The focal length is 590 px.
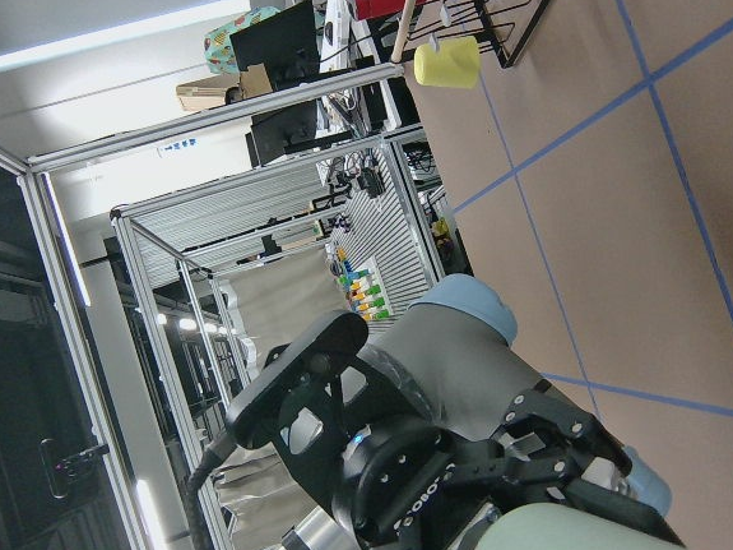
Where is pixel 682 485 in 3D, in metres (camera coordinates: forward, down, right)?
(0.861, 0.307, 0.461)

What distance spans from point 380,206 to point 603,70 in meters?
1.68

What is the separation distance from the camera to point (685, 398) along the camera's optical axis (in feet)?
2.59

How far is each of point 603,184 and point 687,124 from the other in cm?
18.7

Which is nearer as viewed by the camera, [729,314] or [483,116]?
[729,314]

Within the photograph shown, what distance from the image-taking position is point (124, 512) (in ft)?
4.63

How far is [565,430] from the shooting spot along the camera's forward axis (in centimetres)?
24.6

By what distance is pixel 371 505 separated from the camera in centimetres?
28.9

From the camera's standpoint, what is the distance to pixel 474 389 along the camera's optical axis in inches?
16.01

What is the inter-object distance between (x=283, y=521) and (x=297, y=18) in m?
1.75

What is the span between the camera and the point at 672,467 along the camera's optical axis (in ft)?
2.87

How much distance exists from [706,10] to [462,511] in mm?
541

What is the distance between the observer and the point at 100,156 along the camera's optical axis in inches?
54.62

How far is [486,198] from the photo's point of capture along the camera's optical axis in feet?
4.01

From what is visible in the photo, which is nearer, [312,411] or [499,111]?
[312,411]

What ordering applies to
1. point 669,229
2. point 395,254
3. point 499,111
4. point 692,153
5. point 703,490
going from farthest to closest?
point 395,254 → point 499,111 → point 703,490 → point 669,229 → point 692,153

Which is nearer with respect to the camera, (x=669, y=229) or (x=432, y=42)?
(x=669, y=229)

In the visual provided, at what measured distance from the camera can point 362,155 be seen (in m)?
2.31

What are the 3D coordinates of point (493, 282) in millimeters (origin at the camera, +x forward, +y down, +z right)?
(1339, 17, 290)

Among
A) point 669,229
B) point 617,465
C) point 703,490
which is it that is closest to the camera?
point 617,465

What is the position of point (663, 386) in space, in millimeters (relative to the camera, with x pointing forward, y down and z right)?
(829, 156, 417)

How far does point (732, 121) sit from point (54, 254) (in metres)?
1.32

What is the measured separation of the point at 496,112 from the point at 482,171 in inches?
6.59
